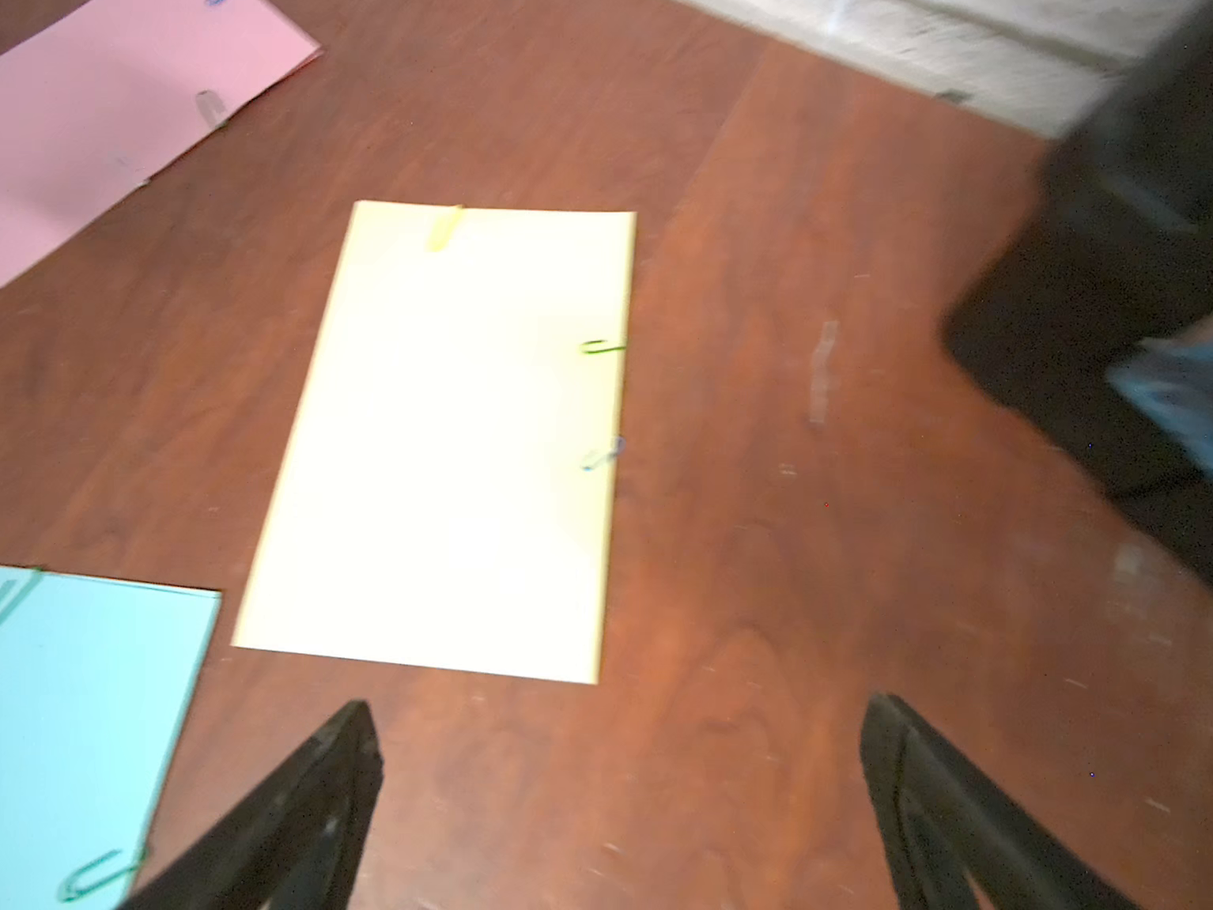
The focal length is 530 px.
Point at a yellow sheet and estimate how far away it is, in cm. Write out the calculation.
Location: (432, 552)
Edge pixels: (414, 664), (462, 210)
Size in pixels = √((462 − 414)² + (664 − 210)²) = 457 px
Real size ≈ 20.8 cm
Distance = focal length × real size / size in pixels = 530 × 20.8 / 457 = 24.1 cm
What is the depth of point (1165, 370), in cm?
16.6
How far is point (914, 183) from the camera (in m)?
0.289
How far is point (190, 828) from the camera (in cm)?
19.8
